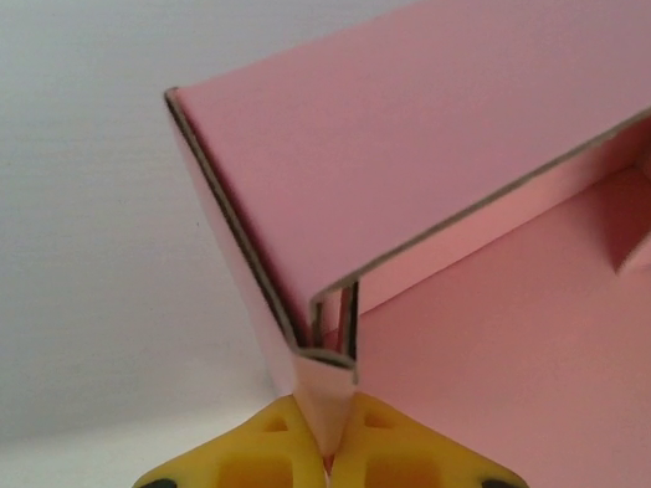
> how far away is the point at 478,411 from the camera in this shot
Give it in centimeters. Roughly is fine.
14 cm.
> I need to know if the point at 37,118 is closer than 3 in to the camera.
No.
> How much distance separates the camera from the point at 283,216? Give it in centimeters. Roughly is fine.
It's 7 cm away.
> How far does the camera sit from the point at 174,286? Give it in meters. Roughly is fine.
Estimated at 0.14 m.
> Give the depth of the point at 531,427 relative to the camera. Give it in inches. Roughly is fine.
The point at 531,427 sits about 6 in away.
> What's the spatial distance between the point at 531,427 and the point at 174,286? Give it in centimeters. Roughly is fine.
About 11 cm.
